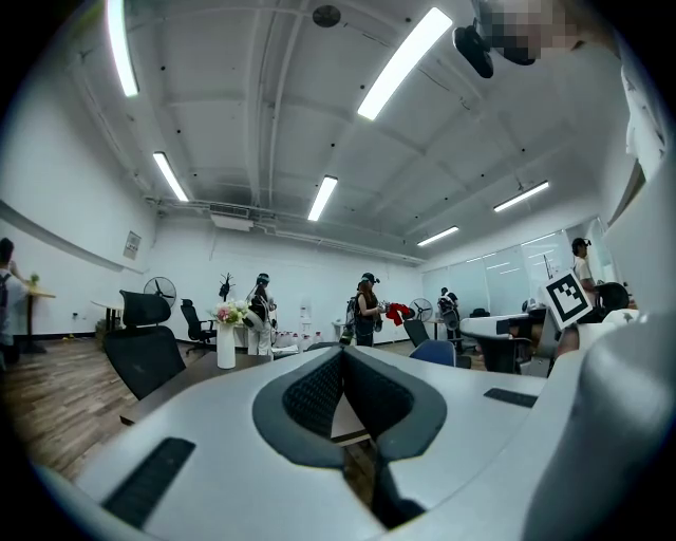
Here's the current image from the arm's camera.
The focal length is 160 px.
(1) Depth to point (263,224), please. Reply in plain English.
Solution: Point (263,224) is at a depth of 3.09 m.
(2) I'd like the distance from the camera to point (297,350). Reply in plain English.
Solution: Seen from the camera, point (297,350) lies at a depth of 0.84 m.
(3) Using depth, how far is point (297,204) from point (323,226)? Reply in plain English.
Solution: A string stretched from point (297,204) to point (323,226) would measure 0.86 m.
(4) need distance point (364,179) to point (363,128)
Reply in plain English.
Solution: The distance from point (364,179) to point (363,128) is 1.10 m.
